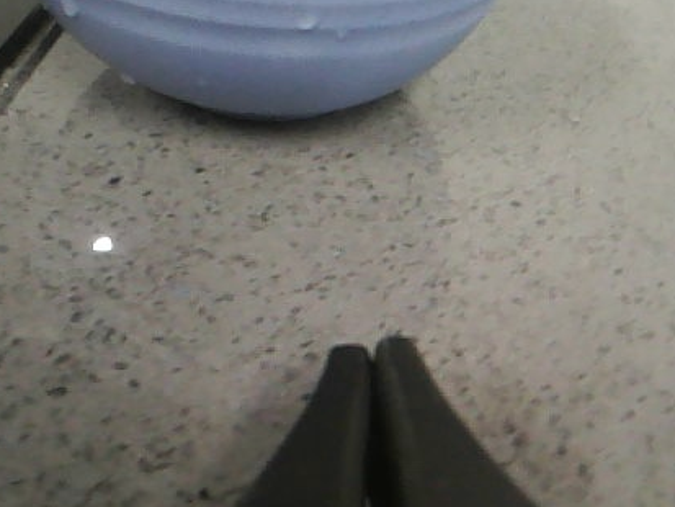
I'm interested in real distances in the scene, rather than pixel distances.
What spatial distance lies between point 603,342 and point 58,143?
0.465 feet

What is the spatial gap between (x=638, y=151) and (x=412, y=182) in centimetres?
7.4

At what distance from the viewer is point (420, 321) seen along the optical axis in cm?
17.4

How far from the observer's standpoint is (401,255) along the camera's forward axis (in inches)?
7.42

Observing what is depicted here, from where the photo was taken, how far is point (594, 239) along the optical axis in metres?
0.20

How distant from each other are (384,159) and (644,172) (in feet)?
0.25

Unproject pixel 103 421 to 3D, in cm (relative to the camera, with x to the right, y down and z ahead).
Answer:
(-4.1, 2.9, 14.9)

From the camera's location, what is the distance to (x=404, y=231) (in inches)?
7.68

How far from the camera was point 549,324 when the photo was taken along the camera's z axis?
0.581ft

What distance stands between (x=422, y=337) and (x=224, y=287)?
44mm

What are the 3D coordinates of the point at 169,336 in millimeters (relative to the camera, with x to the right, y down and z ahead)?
(-34, 16, 165)

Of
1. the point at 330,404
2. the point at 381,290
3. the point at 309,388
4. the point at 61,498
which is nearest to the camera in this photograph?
the point at 330,404

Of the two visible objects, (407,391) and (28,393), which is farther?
(28,393)

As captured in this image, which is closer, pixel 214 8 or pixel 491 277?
pixel 214 8

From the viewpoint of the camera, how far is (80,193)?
0.19m

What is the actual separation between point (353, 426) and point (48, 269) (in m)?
0.11

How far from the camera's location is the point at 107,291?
172 mm

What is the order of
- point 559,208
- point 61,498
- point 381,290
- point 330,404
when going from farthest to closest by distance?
point 559,208
point 381,290
point 61,498
point 330,404

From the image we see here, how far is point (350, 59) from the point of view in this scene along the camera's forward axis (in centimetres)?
17.9

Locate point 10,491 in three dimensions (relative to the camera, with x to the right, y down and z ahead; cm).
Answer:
(-5.3, 3.8, 13.8)

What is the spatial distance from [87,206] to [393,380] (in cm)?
11.5

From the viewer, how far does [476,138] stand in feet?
0.75
